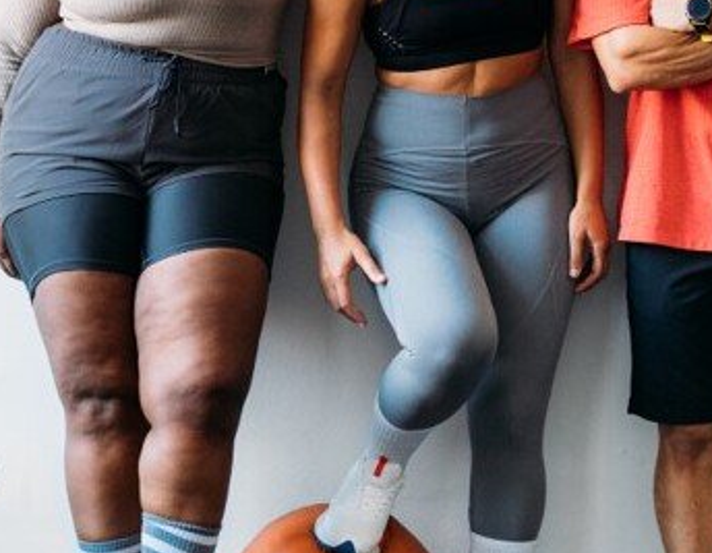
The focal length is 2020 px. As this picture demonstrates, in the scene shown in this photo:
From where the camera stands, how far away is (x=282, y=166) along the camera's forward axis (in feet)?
11.0

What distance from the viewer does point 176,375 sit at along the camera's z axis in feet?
10.3

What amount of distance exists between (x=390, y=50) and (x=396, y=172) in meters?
0.20

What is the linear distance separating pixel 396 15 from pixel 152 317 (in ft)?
2.05

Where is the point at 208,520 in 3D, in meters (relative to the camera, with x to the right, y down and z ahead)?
(-0.23, 0.38, 3.14)

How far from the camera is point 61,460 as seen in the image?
11.8 feet

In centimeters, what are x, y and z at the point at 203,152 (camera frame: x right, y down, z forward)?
(-24, -20, 321)

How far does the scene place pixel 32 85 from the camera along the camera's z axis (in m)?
3.26

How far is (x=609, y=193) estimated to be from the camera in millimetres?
3492

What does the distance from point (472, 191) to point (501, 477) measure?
0.48 meters

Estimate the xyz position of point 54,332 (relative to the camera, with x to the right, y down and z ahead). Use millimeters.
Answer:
(-478, 89, 3196)

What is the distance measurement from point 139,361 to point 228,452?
0.20 meters

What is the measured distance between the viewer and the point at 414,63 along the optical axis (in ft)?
10.8

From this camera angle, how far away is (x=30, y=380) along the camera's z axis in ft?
11.7

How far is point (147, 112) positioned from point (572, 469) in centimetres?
100

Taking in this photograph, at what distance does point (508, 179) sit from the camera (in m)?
3.30

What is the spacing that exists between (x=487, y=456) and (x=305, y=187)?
539mm

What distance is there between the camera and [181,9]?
318 centimetres
